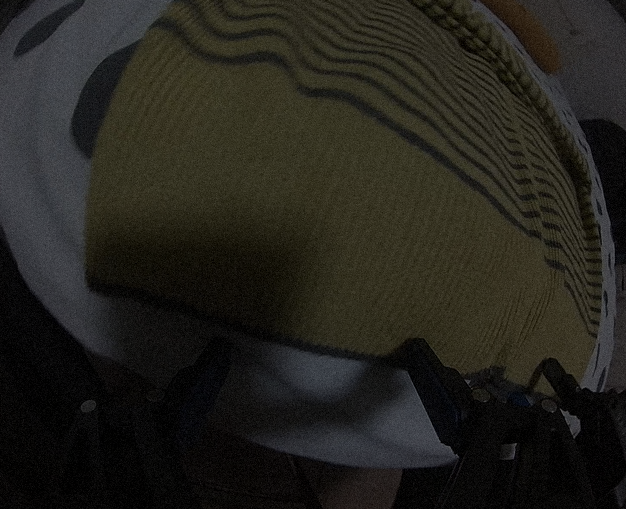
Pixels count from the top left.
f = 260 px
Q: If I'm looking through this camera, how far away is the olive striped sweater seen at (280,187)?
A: 8 cm
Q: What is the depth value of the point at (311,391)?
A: 11 cm
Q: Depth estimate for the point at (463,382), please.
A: 7 cm
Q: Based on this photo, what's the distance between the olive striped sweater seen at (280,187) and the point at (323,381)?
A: 8 cm
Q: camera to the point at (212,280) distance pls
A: 9 cm
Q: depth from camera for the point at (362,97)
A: 9 cm
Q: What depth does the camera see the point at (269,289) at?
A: 9 cm
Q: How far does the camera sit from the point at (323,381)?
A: 10 cm
